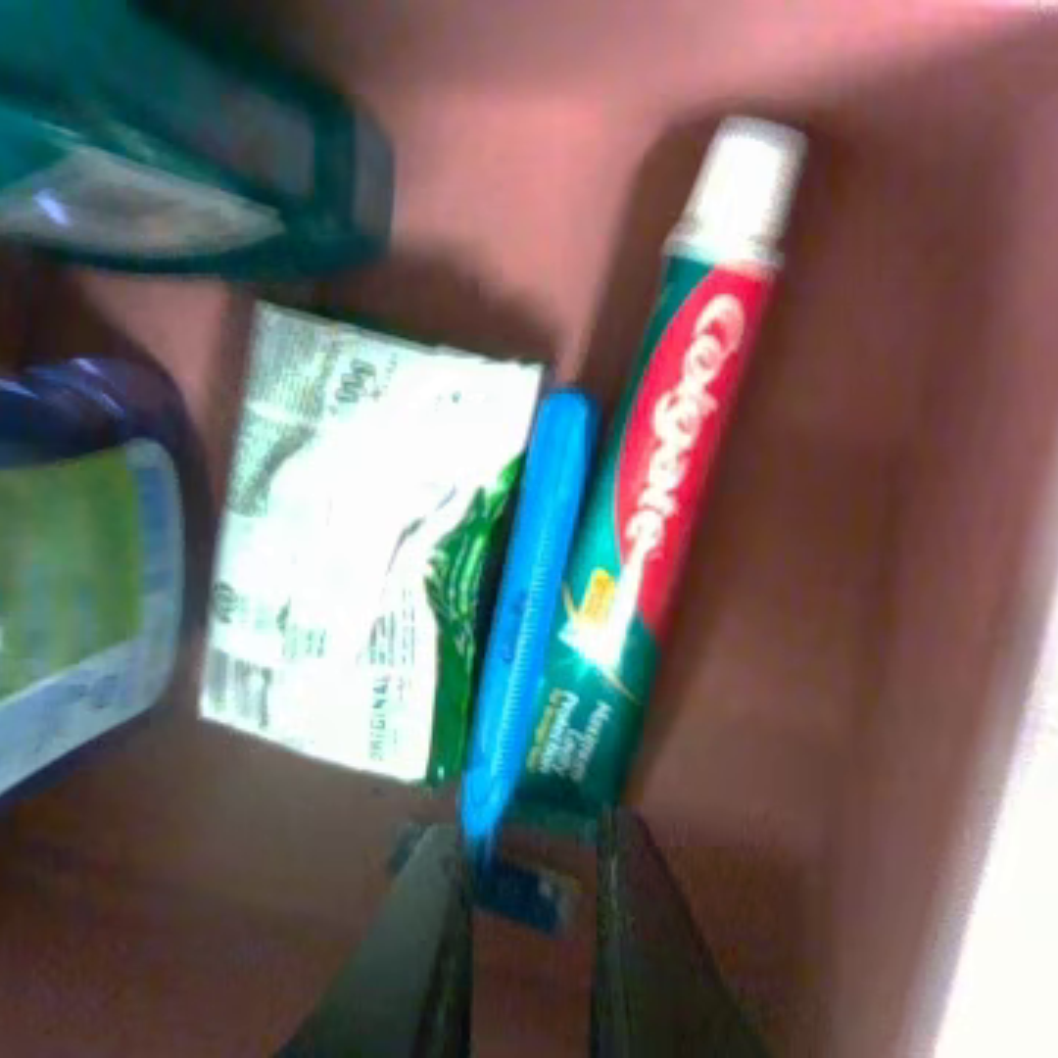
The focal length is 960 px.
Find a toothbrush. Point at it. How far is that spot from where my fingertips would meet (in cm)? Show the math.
Where the fingertips would meet: at (491, 876), depth ≈ 9.5 cm
Toothbrush: at (565, 421), depth ≈ 17.4 cm
Forward = object depth - fingertip depth = 17.4 - 9.5 = 7.9 cm
Right of the fingertips ≈ 1.3 cm
Down from the fingertips ≈ -5.4 cm
Straight-line distance = sqrt(forward^2 + right^2 + down^2) = sqrt(7.9^2 + 1.3^2 + (-5.4)^2) = 9.7 cm
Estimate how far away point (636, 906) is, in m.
0.074
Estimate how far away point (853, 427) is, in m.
0.187
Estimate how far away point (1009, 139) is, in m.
0.150
